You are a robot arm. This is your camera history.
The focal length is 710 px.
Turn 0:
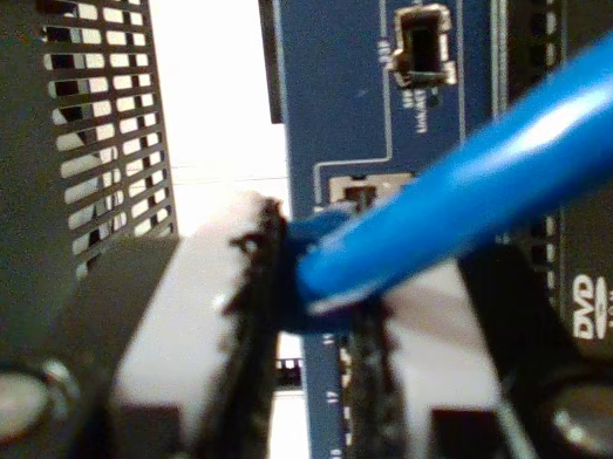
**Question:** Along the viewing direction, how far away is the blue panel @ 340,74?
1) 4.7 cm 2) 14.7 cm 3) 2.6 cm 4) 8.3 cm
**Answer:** 2

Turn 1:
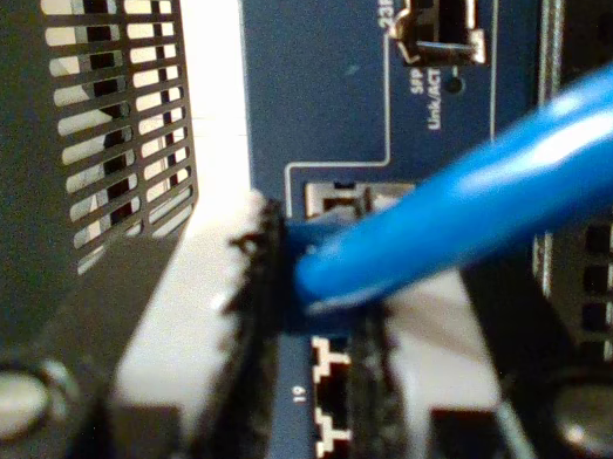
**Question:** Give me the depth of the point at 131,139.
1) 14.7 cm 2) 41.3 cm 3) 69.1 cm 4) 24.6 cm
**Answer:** 2

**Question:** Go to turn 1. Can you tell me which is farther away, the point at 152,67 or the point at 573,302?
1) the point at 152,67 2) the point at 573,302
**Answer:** 1

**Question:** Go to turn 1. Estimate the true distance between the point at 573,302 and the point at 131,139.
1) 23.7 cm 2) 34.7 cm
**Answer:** 2

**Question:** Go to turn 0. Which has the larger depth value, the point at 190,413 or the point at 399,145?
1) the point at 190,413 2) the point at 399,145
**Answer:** 2

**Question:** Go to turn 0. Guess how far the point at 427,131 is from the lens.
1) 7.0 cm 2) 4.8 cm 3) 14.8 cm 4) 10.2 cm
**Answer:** 3

